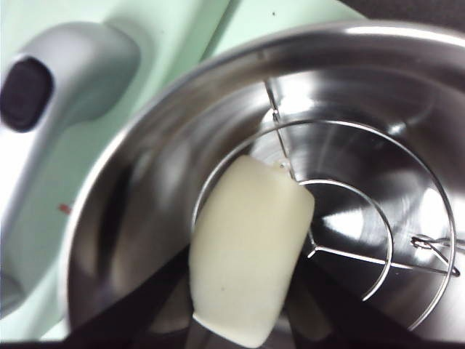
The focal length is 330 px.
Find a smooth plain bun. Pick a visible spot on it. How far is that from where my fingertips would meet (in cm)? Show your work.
Where the fingertips would meet: pixel (240, 252), depth: about 12.3 cm
Smooth plain bun: pixel (251, 255), depth: about 9.1 cm
Forward = object depth - fingertip depth = 9.1 - 12.3 = -3.2 cm
Right of the fingertips: about 0.3 cm
Down from the fingertips: about -0.7 cm
Total distance = sqrt(forward^2 + right^2 + down^2) = sqrt((-3.2)^2 + 0.3^2 + (-0.7)^2) = 3.3 cm
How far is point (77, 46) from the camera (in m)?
0.099
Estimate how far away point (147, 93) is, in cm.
12.2
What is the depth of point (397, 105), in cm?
11.4
